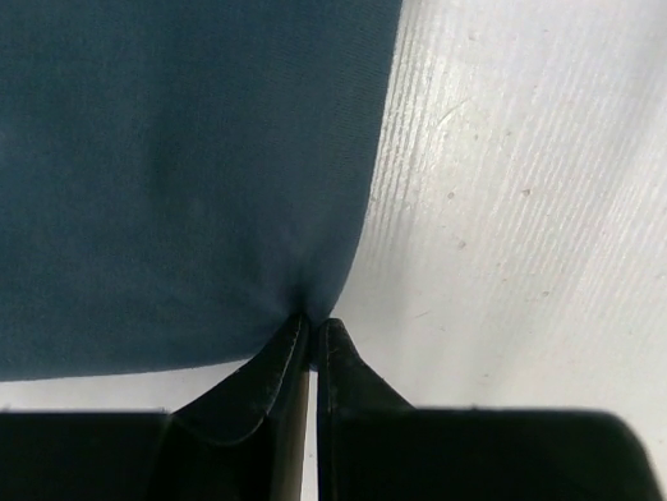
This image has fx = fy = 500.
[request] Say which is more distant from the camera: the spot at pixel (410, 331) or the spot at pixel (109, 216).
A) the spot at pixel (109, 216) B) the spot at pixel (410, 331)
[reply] B
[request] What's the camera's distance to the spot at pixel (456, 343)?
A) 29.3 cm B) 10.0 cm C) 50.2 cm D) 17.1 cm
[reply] D
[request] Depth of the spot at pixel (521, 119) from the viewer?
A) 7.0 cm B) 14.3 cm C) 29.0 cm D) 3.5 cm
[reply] B
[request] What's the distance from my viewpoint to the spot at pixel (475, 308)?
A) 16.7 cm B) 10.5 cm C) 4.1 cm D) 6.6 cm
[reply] A
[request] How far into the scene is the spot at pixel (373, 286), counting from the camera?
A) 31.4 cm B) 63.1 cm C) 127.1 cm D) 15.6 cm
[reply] D
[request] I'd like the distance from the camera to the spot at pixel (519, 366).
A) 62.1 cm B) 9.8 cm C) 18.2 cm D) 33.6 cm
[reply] C
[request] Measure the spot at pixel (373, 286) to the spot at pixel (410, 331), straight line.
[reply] 2.3 cm.
